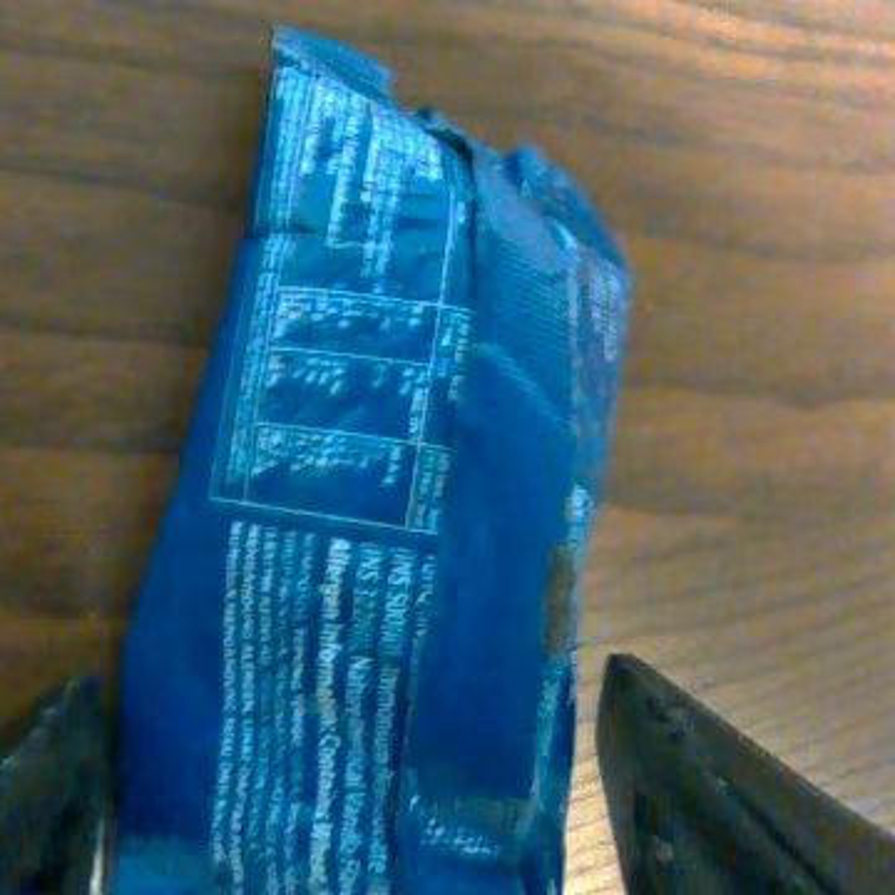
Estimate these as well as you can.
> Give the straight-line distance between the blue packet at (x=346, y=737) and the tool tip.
It's 1.8 cm.
